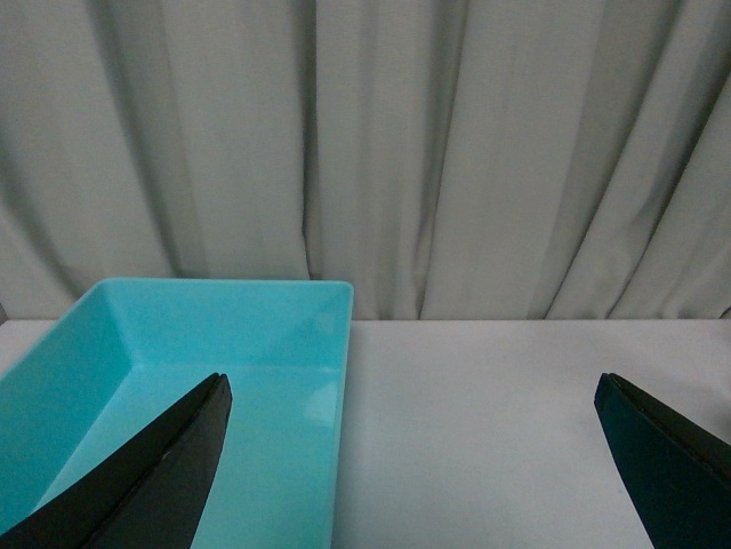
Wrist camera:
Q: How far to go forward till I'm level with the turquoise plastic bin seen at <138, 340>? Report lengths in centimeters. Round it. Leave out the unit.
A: 29
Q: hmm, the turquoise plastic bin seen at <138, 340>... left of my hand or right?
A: left
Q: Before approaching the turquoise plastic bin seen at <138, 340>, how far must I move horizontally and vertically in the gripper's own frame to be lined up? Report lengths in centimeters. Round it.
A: 24 to the left, 21 down
